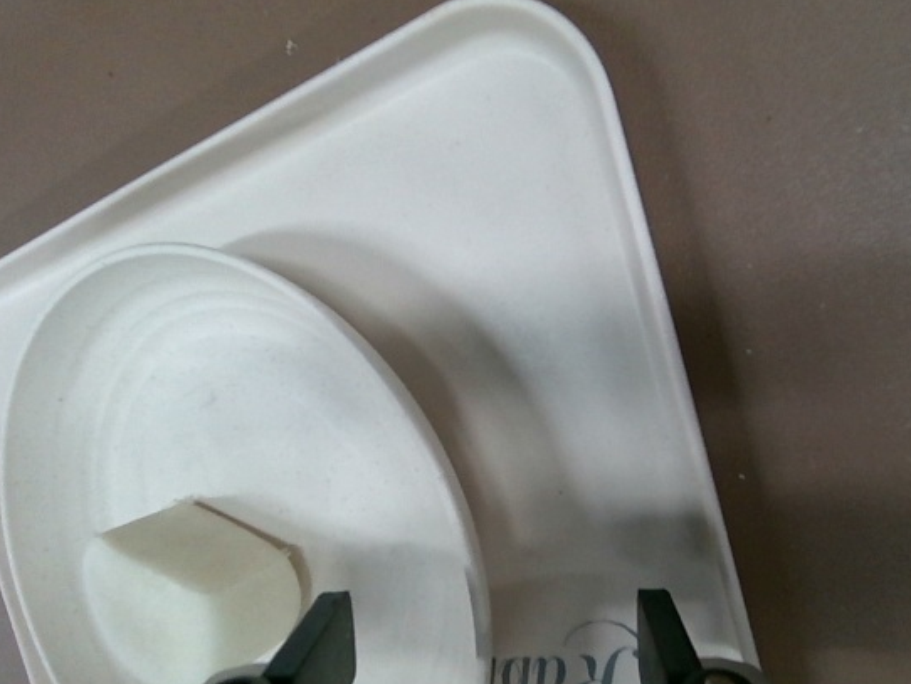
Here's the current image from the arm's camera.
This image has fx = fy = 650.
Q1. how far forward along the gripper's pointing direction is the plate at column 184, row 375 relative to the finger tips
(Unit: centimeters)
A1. 6.2 cm

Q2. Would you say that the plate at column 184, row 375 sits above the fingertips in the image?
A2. Yes

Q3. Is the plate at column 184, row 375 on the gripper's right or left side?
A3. Left

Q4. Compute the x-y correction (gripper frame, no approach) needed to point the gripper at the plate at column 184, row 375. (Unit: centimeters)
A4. 10.7 cm left / 5.4 cm up

